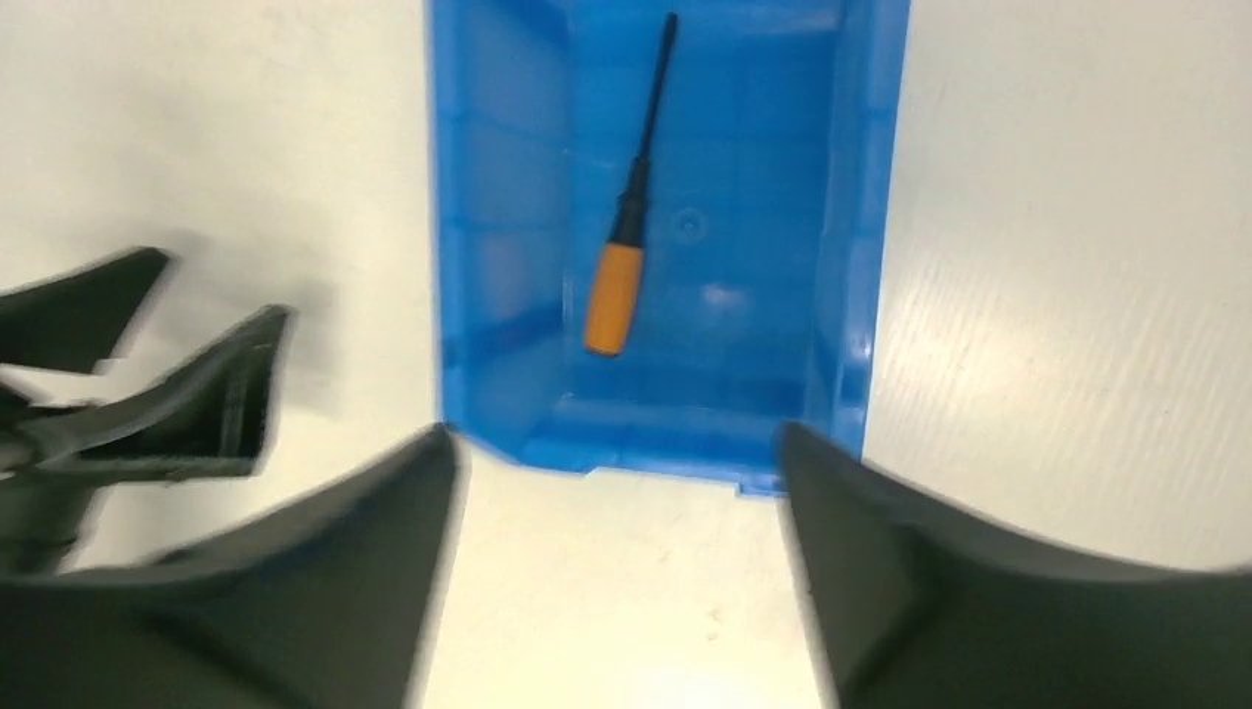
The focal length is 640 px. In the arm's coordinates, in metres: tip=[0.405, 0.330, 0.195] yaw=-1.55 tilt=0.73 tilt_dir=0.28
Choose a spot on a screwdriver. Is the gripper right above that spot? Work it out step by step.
Screwdriver: pixel (614, 288)
Spot straight below the gripper: (706, 333)
Gap right in the picture ~ -0.044 m
Gap up in the picture ~ 0.023 m
Picture right, in the arm's axes = (cos(yaw), sin(yaw)) = (cos(-1.55), sin(-1.55)) = (0.021, -1.000)
Picture up, in the arm's axes = (-sin(yaw), cos(yaw)) = (1.000, 0.021)
Move = gap right * picture right + gap up * picture up = -0.044 * (0.021, -1.000) + 0.023 * (1.000, 0.021) = (0.022, 0.044) m
Goal = tip + move = (0.405, 0.330) + (0.022, 0.044) = (0.427, 0.374) m
Distance to move = sqrt(0.022**2 + 0.044**2) = 0.049 m
Lined up (within 0.02 m)? 0.049 >= 0.02, so no
